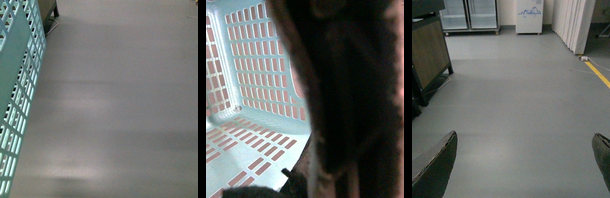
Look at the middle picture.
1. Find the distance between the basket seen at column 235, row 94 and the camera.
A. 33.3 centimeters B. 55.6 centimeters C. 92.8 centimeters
A. 33.3 centimeters
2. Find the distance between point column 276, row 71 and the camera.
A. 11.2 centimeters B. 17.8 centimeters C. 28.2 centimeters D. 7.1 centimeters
C. 28.2 centimeters
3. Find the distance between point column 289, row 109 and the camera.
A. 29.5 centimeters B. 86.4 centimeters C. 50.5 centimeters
A. 29.5 centimeters
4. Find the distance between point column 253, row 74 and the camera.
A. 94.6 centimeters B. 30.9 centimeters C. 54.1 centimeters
B. 30.9 centimeters
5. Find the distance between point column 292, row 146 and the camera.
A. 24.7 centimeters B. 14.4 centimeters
A. 24.7 centimeters
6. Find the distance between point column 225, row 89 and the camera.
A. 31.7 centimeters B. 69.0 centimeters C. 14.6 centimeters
A. 31.7 centimeters
